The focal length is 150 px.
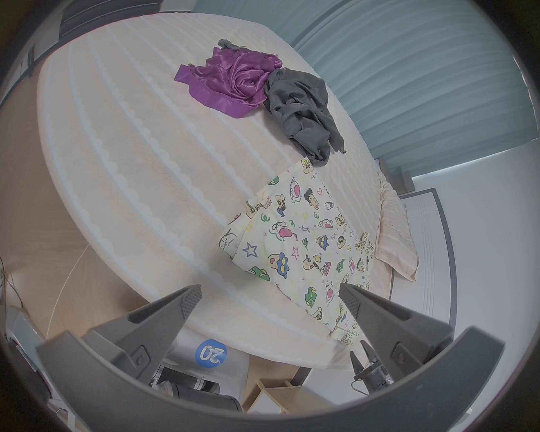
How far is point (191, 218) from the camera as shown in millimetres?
206

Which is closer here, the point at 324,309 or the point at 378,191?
the point at 324,309

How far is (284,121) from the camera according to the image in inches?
11.59

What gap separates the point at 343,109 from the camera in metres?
0.887

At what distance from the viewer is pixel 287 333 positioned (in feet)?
0.857

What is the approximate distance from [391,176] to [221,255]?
188.3 centimetres

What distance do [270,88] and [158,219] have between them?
35.2cm

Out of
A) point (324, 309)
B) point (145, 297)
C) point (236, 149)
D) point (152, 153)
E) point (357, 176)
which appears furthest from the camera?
point (357, 176)

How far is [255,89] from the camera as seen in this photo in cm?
26.7

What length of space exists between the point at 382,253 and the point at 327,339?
1.815ft

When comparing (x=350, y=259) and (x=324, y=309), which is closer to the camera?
(x=324, y=309)

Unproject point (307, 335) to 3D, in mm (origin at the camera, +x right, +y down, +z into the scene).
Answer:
(93, 292, 290)

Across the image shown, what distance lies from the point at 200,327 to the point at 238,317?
0.213 feet

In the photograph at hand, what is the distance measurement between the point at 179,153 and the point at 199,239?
0.146 m

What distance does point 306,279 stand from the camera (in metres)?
0.306

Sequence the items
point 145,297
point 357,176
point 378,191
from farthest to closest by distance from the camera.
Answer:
point 378,191 > point 357,176 > point 145,297

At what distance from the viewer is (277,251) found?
27.4 centimetres

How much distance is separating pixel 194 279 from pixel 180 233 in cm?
7.0

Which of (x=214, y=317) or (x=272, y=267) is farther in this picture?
(x=272, y=267)

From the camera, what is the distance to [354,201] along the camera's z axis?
1.821ft

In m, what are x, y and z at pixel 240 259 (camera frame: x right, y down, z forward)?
(-0.046, 0.069, 0.225)

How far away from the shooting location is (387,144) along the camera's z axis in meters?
1.156

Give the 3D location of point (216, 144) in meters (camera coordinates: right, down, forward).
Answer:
(-0.102, -0.138, 0.251)
